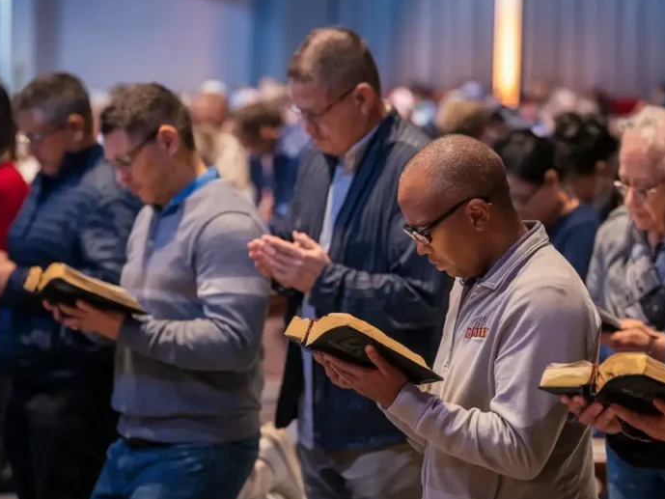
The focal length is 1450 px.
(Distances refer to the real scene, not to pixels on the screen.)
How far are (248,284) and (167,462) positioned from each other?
0.58m

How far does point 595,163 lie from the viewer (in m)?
6.10

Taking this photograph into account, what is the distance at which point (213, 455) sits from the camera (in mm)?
4315

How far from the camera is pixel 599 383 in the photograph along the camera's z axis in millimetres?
2542

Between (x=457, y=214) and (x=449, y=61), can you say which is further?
(x=449, y=61)

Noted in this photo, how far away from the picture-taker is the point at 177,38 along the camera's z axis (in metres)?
17.9

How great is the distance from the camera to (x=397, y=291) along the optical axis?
4011 mm

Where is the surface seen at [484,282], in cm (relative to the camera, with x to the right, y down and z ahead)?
(32, 7, 303)

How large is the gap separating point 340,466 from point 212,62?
14515 mm

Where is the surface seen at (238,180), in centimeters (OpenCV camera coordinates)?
(-60, -44, 929)

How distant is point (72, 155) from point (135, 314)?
5.11ft

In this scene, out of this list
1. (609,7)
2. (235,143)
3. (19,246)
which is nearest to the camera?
(19,246)

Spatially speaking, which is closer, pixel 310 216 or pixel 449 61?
pixel 310 216

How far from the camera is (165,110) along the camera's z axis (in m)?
4.47

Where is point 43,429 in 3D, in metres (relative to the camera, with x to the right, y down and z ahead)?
(-1.10, 0.69, 5.56)

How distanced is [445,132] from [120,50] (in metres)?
10.8

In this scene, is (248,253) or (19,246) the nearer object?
(248,253)

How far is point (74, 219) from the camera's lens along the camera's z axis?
18.0 ft

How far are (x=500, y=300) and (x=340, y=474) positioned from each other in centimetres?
134

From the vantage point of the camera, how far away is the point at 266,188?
34.1ft

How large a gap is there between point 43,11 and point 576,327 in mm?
14154

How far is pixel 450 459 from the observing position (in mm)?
3036

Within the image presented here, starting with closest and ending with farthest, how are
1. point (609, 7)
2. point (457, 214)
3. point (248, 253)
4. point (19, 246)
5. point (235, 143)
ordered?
point (457, 214), point (248, 253), point (19, 246), point (235, 143), point (609, 7)
